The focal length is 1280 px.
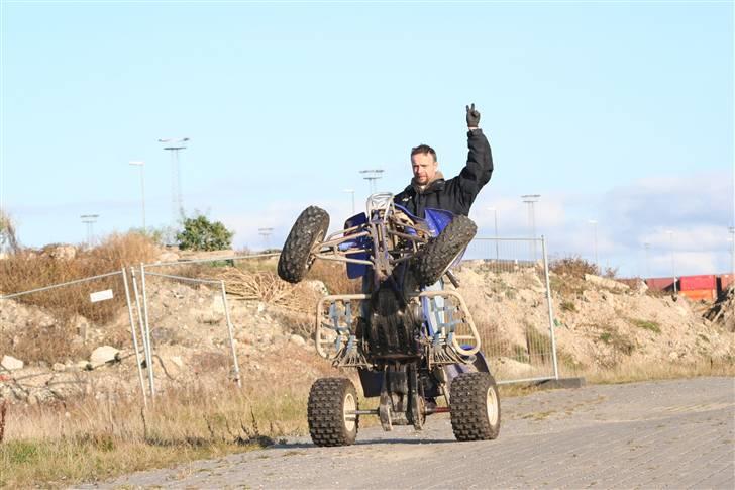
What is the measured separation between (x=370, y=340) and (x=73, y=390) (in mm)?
14283

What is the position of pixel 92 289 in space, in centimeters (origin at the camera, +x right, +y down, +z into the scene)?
(-673, 109, 3122)

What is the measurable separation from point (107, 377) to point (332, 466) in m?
16.4

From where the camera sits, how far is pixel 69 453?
42.9 feet

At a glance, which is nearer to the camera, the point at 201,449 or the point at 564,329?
the point at 201,449

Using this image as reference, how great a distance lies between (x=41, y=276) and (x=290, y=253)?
2288 cm

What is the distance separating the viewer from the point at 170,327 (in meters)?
30.8

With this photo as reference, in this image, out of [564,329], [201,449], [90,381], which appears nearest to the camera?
[201,449]

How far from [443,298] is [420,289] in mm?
680

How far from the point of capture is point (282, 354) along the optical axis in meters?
29.9

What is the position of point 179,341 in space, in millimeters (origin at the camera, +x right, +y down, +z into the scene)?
(-4437, 2284, 30062)

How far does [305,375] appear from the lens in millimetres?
27250

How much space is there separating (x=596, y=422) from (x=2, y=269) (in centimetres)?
2209

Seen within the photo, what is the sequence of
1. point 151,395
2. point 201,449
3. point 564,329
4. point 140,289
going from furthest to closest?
point 564,329 → point 140,289 → point 151,395 → point 201,449

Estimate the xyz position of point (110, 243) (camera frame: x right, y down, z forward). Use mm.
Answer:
(-7528, -30, 37375)

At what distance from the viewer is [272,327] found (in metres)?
32.5

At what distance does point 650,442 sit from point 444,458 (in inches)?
82.5

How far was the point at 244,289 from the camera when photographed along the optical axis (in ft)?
114

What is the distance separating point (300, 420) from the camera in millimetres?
16969

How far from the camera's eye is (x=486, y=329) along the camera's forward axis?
26.3 metres

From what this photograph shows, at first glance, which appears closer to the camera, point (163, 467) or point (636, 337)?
point (163, 467)

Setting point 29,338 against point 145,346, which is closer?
point 145,346

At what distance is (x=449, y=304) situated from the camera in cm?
1295
